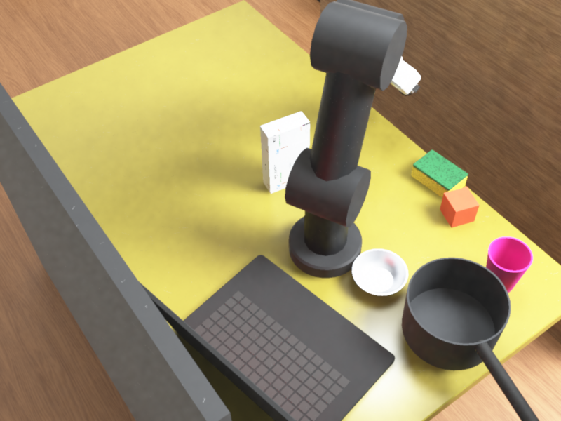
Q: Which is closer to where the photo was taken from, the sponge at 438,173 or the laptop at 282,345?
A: laptop
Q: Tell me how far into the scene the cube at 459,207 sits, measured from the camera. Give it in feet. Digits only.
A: 4.3
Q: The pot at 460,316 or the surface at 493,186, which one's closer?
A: pot at 460,316
